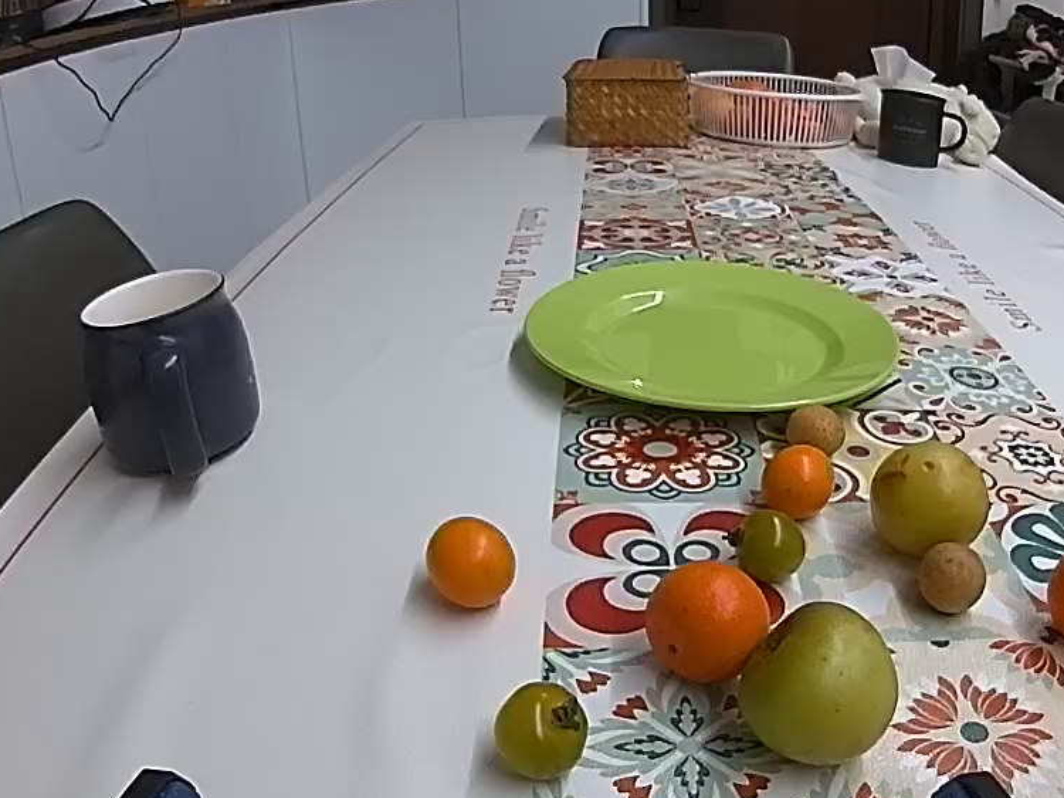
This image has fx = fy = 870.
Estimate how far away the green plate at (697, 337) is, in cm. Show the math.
Real span: about 21.8 cm
Opposite edges: (525, 328), (896, 344)
Apparent span = sqrt((896 - 525)^2 + (344 - 328)^2) = 371 px
Depth = focal length * real span / apparent span = 870 * 21.8 / 371 = 51.1 cm
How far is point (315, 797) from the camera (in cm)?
25.7
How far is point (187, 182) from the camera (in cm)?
143.8
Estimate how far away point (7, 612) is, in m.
0.331
